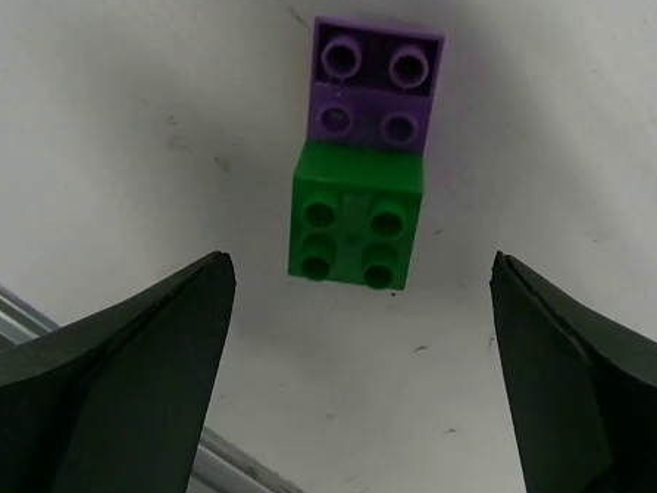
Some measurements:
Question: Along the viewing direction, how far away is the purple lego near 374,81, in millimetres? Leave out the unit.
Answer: 143

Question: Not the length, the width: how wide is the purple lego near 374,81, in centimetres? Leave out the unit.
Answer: 3

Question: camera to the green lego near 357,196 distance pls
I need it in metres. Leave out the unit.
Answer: 0.14

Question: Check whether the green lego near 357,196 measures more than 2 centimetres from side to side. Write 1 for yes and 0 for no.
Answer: 1

